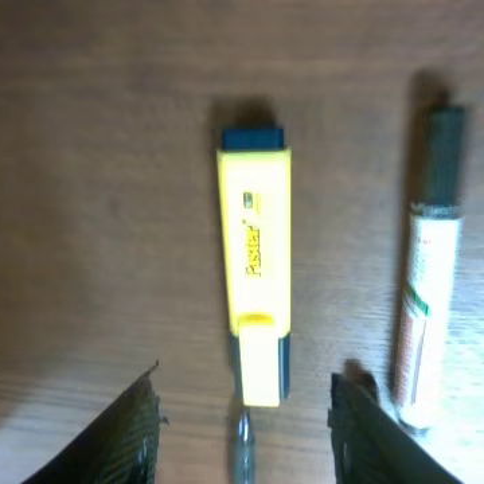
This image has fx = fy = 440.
Prompt: Which edge of the black cap @ column 445, row 128, left or right as the camera sees it, should a person grab to hold it at the end farthest from the gripper?
Response: Right

Prompt: Sorting detections by x descending, would the black cap @ column 445, row 128 come after or before an object sitting exactly at the image centre?
Response: Before

